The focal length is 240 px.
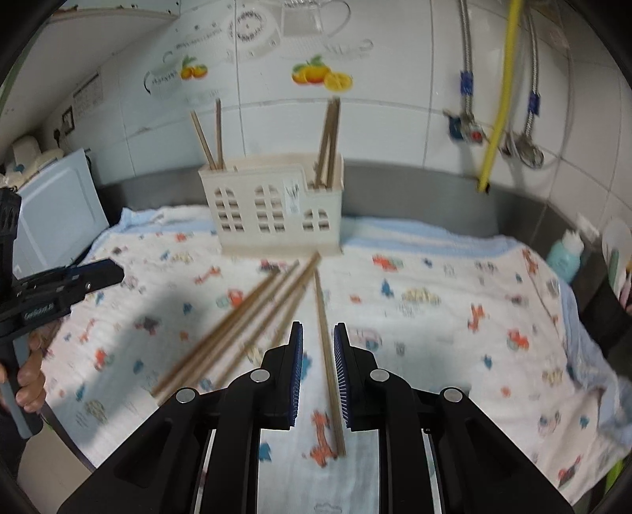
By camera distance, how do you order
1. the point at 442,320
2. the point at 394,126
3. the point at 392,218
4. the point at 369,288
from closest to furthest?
the point at 442,320, the point at 369,288, the point at 394,126, the point at 392,218

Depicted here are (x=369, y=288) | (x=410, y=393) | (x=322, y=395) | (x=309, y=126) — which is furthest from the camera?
(x=309, y=126)

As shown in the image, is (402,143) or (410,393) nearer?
(410,393)

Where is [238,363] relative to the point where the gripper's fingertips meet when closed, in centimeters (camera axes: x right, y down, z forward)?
(-8.2, 6.3, 10.5)

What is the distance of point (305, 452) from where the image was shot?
6.54 inches

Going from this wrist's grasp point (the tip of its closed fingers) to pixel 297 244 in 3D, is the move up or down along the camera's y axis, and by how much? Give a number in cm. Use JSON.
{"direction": "up", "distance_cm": 7.1}

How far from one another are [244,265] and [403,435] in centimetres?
33.6

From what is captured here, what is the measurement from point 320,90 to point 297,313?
1.146ft

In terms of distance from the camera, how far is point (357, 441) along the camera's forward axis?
0.172 metres

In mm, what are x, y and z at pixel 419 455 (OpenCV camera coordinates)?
(26, 47, 44)

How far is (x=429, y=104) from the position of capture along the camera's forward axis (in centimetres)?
30.3

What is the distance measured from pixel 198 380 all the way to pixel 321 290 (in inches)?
7.34

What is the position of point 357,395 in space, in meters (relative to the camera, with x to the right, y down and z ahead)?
(0.014, 0.042, 0.073)

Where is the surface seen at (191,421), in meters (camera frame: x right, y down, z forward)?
(-0.037, 0.045, 0.055)

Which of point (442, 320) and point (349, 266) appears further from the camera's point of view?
point (349, 266)

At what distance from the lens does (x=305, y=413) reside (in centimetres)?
19.5

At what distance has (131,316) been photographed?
0.903ft

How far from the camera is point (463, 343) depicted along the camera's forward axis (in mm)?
239

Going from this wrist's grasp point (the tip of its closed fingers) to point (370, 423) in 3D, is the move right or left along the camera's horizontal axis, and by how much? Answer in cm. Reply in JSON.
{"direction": "right", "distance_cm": 1.7}

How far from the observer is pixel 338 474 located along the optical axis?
5.88 inches

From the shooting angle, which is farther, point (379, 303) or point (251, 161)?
point (251, 161)

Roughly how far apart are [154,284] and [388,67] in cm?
51.0

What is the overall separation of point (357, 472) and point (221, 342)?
0.197 metres

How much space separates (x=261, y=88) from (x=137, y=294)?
0.399m

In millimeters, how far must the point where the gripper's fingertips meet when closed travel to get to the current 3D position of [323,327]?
142

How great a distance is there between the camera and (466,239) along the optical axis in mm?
408

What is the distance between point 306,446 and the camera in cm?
17.0
